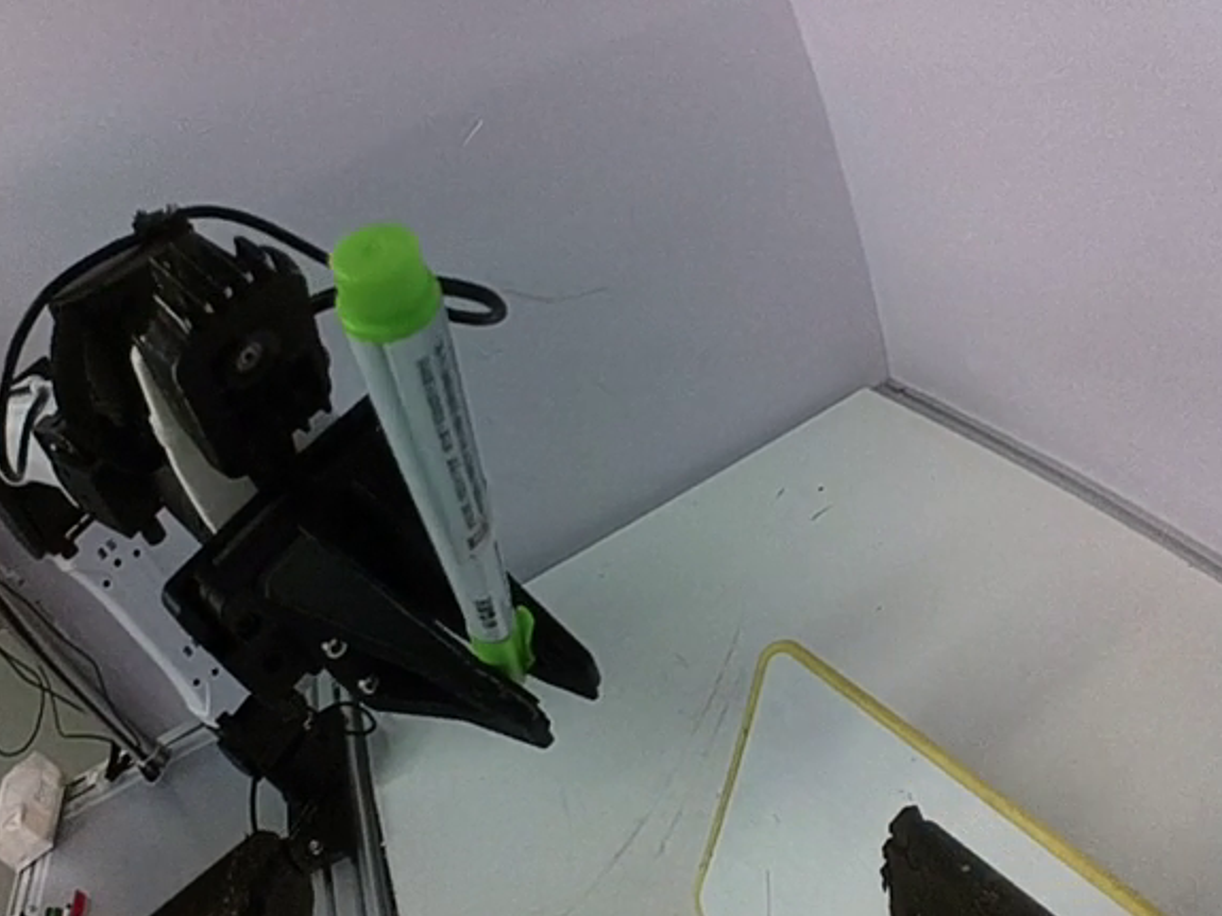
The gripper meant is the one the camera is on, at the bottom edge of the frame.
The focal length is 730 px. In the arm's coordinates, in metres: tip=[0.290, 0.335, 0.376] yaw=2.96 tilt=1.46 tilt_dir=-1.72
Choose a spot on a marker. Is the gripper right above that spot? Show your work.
Marker: pixel (419, 406)
Where the gripper would land: below the image
Offset right in the image: about -0.001 m
Offset up in the image: about 0.027 m
Image right, in the arm's axes = (cos(yaw), sin(yaw)) = (cos(2.96), sin(2.96)) = (-0.984, 0.181)
Image up, in the arm's axes = (-sin(yaw), cos(yaw)) = (-0.181, -0.984)
Move = offset right * image right + offset up * image up = -0.001 * (-0.984, 0.181) + 0.027 * (-0.181, -0.984) = (-0.004, -0.027) m
Goal = tip + move = (0.290, 0.335) + (-0.004, -0.027) = (0.286, 0.308) m
Length of the move = sqrt((-0.004)^2 + (-0.027)^2) = 0.027 m
Lined up (within 0.02 m)? 0.027 >= 0.02, so no
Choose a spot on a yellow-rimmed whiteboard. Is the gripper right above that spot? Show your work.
Yellow-rimmed whiteboard: pixel (825, 768)
Where the gripper would land: below the image
Offset right in the image: about 0.040 m
Offset up in the image: about 0.152 m
Image right, in the arm's axes = (cos(yaw), sin(yaw)) = (cos(2.96), sin(2.96)) = (-0.984, 0.181)
Image up, in the arm's axes = (-sin(yaw), cos(yaw)) = (-0.181, -0.984)
Move = offset right * image right + offset up * image up = 0.040 * (-0.984, 0.181) + 0.152 * (-0.181, -0.984) = (-0.067, -0.142) m
Goal = tip + move = (0.290, 0.335) + (-0.067, -0.142) = (0.223, 0.193) m
Length of the move = sqrt((-0.067)^2 + (-0.142)^2) = 0.157 m
Lined up (within 0.02 m)? 0.157 >= 0.02, so no
